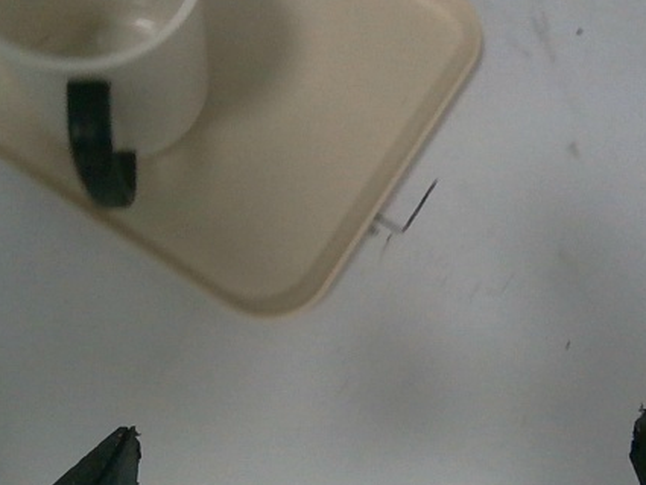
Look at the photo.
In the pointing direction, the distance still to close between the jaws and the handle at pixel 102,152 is 6.0 in.
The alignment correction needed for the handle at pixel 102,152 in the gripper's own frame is 3.5 in left and 0.0 in up.
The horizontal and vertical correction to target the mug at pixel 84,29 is 5.1 in left and 1.3 in up.
